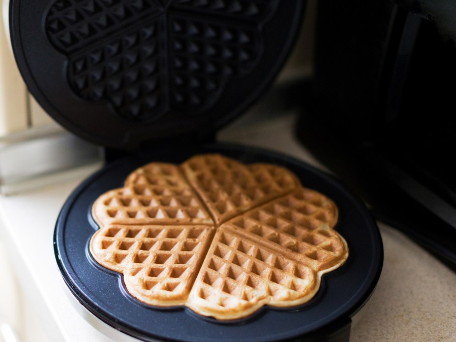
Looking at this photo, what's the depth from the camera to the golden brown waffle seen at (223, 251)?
It's roughly 61.6 centimeters from the lens.
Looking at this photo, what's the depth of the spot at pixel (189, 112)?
It's roughly 70.3 centimeters from the lens.
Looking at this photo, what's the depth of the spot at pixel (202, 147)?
It's roughly 71.7 centimeters from the lens.
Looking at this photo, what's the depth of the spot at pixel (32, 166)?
It's roughly 71.2 centimeters from the lens.
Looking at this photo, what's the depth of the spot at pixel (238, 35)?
It's roughly 68.9 centimeters from the lens.
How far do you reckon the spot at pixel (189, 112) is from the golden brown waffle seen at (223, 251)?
I get 13.7 centimeters.
